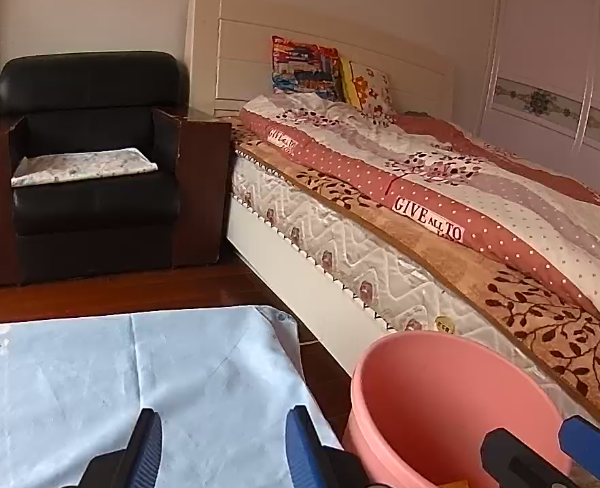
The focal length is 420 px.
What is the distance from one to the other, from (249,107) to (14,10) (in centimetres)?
118.2

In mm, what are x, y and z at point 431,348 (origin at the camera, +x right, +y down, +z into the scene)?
(143, 105, 423)

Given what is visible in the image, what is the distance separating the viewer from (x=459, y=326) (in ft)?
2.31

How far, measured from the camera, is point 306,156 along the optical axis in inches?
46.09

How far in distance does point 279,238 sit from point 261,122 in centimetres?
46.9

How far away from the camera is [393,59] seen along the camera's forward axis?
2.31 m

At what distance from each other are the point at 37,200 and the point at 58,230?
12.8cm

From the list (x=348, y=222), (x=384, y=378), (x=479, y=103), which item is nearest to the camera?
(x=384, y=378)

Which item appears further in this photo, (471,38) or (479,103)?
(479,103)

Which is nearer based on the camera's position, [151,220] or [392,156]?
[392,156]

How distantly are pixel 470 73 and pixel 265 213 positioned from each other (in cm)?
238.9

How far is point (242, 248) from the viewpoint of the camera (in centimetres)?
145.9

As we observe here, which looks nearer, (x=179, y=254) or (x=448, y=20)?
(x=179, y=254)

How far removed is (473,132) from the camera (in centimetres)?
305.7

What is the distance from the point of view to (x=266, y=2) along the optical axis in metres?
1.82

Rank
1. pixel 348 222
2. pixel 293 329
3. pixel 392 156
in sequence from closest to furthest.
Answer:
pixel 293 329, pixel 348 222, pixel 392 156

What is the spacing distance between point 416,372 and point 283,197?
839 mm

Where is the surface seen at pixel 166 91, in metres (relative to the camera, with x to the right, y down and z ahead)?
(-0.562, -0.698, 1.720)

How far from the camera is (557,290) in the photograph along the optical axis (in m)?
0.63

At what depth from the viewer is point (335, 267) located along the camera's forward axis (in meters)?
1.01

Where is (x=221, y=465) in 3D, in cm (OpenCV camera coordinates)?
(-5.3, 15.8, 26.7)

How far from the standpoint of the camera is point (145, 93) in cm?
166.0

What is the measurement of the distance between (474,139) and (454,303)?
1.78m
